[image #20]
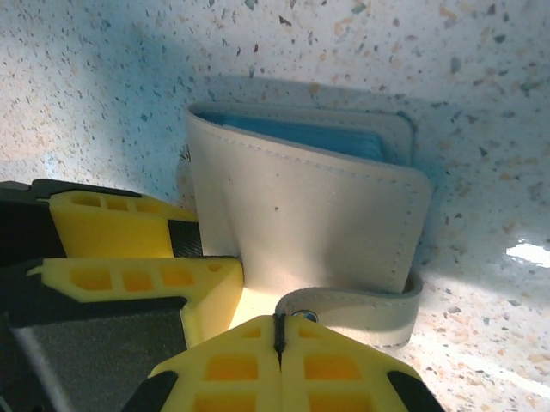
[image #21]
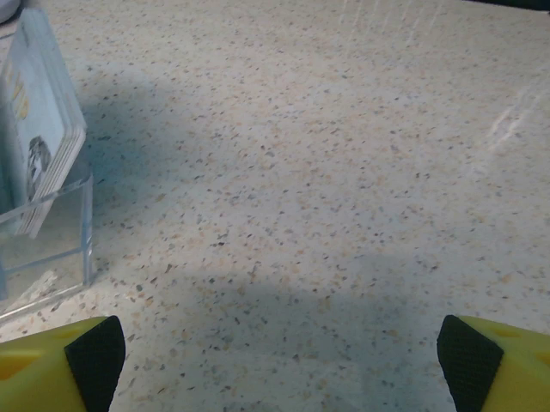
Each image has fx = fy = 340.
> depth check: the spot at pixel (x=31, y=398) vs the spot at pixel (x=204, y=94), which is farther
The spot at pixel (x=204, y=94)
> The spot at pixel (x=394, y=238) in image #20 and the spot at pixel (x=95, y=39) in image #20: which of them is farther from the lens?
The spot at pixel (x=95, y=39) in image #20
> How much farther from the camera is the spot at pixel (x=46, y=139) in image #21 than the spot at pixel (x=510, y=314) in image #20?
1 inch
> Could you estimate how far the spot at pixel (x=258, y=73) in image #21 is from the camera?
10 inches
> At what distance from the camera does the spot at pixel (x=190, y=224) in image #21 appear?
7 inches
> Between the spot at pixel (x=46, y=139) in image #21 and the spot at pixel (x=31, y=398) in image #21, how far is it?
3 inches
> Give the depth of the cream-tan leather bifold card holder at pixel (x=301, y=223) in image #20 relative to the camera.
4 inches
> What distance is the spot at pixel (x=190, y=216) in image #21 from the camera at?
7 inches
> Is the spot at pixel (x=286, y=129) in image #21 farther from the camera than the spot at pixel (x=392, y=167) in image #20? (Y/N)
Y
